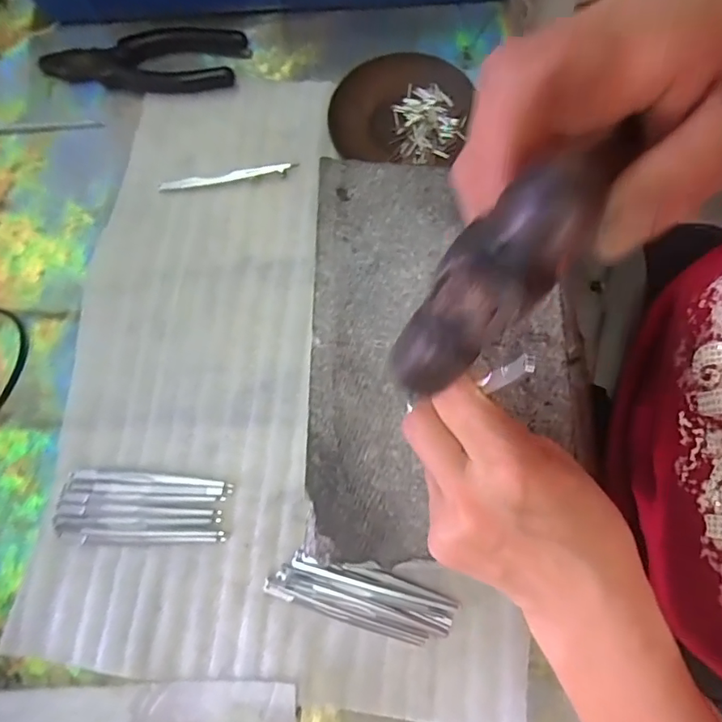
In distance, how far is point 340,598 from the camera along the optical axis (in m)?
0.313

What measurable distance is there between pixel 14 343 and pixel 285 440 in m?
0.211

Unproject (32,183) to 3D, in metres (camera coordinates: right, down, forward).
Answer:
(-0.262, -0.142, 0.407)

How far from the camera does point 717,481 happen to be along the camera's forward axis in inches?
9.13

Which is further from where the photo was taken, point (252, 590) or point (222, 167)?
point (222, 167)

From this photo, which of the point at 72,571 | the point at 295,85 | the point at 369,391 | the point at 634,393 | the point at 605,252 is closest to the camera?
the point at 605,252

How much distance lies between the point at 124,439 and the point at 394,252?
0.722 feet

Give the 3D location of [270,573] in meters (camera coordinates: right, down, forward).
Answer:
(-0.057, 0.134, 0.323)

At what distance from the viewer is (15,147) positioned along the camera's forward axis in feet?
1.360

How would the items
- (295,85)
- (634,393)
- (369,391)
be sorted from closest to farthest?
(369,391) < (634,393) < (295,85)

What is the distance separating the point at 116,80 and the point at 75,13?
0.072 meters

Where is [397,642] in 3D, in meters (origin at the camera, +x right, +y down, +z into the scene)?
(0.022, 0.173, 0.314)

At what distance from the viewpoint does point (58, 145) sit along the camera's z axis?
0.414m

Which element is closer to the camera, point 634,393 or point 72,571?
point 72,571

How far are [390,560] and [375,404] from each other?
0.278ft

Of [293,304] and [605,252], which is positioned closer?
[605,252]

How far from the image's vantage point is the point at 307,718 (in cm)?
30.7

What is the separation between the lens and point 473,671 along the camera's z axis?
1.003 feet

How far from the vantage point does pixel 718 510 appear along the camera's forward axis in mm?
228

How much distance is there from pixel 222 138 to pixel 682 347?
0.355 m

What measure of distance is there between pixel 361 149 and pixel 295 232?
86 mm

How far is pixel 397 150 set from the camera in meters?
0.401

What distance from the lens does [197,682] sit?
1.017ft
